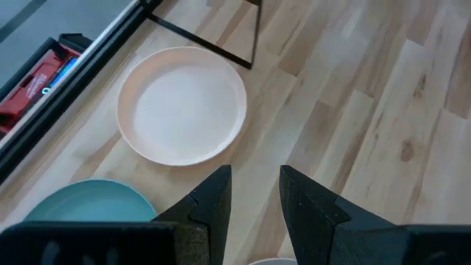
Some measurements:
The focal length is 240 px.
Operator: Tell me the width of the pale pink plate at (182,99) in the real world. I need it in cm.
Robot: 18.5 cm
Operator: Which is farther from the spot the photo was taken from, the teal plate at (96,199) or the pale pink plate at (182,99)?
Robot: the pale pink plate
